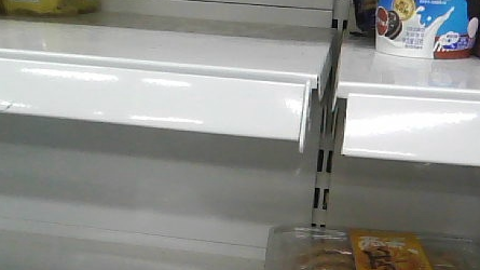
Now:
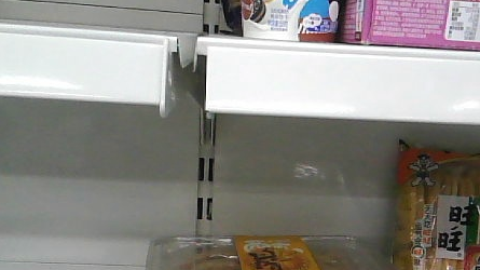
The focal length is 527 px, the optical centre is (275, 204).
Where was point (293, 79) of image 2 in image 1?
[430, 126]
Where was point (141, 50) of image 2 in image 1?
[285, 88]
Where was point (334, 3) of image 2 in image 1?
[474, 20]
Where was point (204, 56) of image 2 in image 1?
[344, 99]
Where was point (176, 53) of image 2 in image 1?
[315, 89]
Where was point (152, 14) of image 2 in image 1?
[284, 11]
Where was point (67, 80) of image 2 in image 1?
[218, 114]
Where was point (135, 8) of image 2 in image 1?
[268, 5]
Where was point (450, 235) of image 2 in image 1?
out of view
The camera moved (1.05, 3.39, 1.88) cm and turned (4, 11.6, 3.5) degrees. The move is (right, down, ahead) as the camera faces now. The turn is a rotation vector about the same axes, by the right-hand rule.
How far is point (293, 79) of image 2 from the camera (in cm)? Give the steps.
Same point in image 1: (430, 126)
Lens distortion: small
Without the rotation = (430, 126) rotated by (-4, -11.6, -3.5) degrees = (315, 160)
Shift in y = 160 - 79 = 81 px
Pixels from centre = 160 - 204 = -44 px
Depth = (focal length * move down - pixels from centre * move ahead) / shift = (527 * 3.39 - (-44) * 1.88) / 81 = (1786.53 - (-82.72)) / 81 = 1869.25 / 81 = 23.1 cm
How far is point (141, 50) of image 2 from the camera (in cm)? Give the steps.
Same point in image 1: (285, 88)
Lens distortion: small
Without the rotation = (285, 88) rotated by (-4, -11.6, -3.5) degrees = (172, 127)
Shift in y = 127 - 50 = 77 px
Pixels from centre = 127 - 204 = -77 px
Depth = (focal length * move down - pixels from centre * move ahead) / shift = (527 * 3.39 - (-77) * 1.88) / 77 = (1786.53 - (-144.76)) / 77 = 1931.29 / 77 = 25.1 cm
